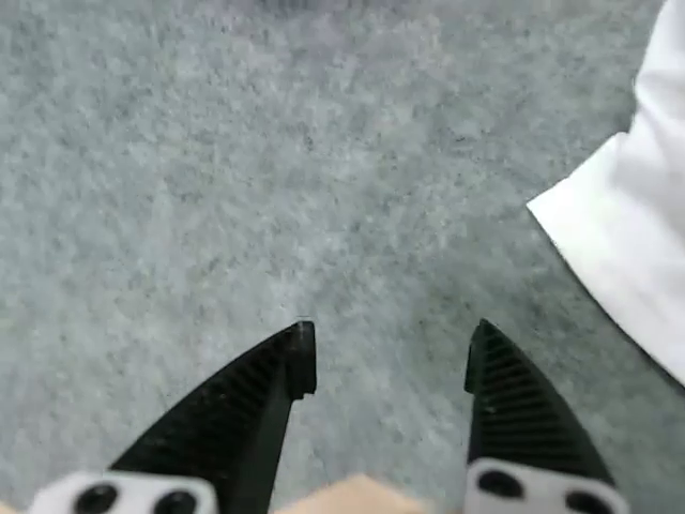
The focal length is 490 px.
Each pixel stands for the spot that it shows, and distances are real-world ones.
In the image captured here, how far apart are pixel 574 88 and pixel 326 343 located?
0.119 metres

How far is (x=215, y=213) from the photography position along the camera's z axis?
17.8 centimetres

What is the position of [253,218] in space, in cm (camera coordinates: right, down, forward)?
(-2.8, -1.2, 17.6)

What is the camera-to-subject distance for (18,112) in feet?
0.605

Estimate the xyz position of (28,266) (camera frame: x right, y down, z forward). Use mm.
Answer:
(-116, 5, 188)

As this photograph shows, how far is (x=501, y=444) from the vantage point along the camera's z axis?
0.085 metres

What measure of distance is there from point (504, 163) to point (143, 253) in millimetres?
133

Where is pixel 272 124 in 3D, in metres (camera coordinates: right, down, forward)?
(-0.021, -0.045, 0.173)

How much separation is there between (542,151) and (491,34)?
4.2cm

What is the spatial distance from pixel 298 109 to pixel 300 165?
19 millimetres

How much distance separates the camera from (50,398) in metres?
0.191

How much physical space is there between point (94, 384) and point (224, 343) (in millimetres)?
54

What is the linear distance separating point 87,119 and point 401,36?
0.386 feet

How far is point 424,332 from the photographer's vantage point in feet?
0.562

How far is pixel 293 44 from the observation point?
6.70 inches

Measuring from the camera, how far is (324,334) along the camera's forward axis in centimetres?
17.6

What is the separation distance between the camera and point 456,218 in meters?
0.167

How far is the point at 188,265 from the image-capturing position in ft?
0.592
